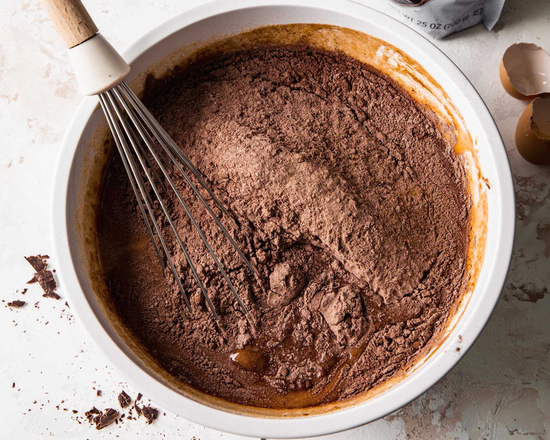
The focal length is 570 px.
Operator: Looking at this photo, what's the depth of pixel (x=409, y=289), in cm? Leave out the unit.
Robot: 35.0
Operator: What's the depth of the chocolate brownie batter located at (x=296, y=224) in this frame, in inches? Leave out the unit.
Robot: 13.4
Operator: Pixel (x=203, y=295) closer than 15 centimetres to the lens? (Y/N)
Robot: N
